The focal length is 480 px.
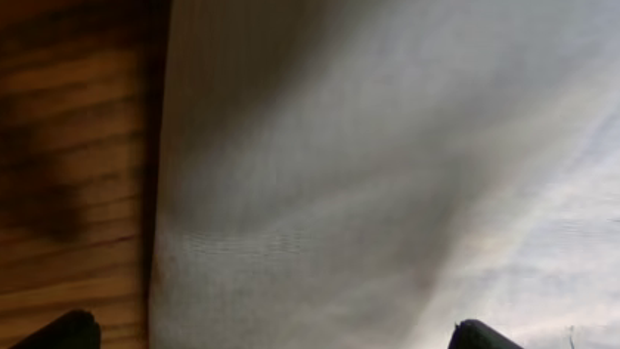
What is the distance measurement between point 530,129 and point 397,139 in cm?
2.6

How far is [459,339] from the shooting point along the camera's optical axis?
9.4 centimetres

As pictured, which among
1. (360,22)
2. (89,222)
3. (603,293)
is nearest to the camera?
(360,22)

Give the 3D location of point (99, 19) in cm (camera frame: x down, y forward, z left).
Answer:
(-2.6, 7.9, 3.6)

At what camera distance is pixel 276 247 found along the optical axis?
10.1 cm

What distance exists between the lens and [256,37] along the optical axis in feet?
0.258

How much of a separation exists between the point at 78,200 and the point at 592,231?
11.4 centimetres

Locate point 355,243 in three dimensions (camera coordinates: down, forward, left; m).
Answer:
(0.015, 0.104, -0.009)

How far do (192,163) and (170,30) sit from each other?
25 millimetres

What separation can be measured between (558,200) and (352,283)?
0.049m

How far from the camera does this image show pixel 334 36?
0.077 m

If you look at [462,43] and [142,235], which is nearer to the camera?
[462,43]

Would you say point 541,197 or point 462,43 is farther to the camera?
point 541,197

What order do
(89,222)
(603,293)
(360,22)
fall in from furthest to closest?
(603,293)
(89,222)
(360,22)

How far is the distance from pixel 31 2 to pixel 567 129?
0.325 ft

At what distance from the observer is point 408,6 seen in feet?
0.246

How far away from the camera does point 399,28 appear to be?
7.7 centimetres

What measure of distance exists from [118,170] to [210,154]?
0.069 ft

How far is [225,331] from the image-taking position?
0.374 ft

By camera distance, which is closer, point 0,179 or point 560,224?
point 0,179

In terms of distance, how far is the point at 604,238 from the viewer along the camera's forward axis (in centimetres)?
11.5

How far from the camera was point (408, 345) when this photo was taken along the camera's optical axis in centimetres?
12.5

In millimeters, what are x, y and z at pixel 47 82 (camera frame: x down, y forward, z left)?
(-17, 82, 47)
